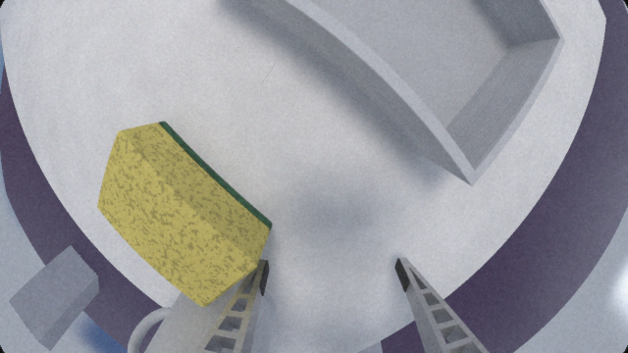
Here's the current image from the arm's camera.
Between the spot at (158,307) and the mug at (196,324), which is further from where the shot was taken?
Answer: The spot at (158,307) is further away.
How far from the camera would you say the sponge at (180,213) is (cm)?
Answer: It's roughly 8 centimeters from the lens.
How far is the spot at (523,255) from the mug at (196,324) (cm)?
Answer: My estimate is 175 centimeters.
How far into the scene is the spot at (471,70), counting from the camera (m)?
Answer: Looks like 0.09 meters.
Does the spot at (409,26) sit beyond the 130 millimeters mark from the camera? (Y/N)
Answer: N
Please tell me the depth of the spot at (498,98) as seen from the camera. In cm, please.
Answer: Approximately 7 centimeters.
